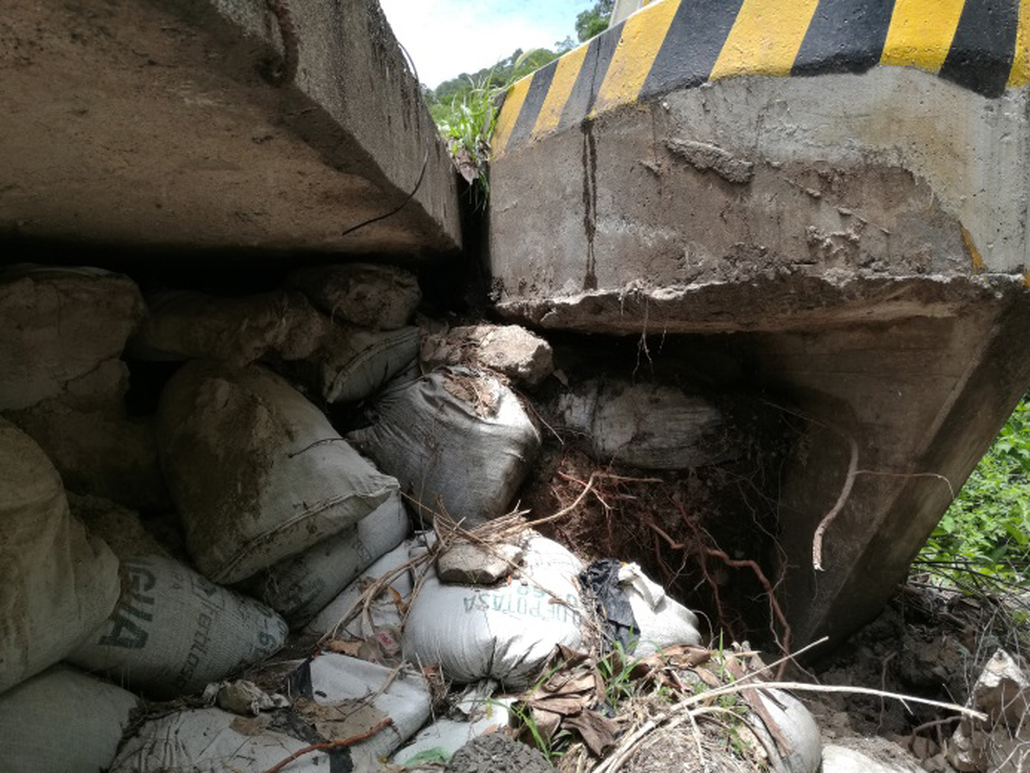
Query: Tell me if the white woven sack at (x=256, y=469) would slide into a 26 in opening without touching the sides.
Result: yes
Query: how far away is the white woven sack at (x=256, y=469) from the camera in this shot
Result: 193 cm
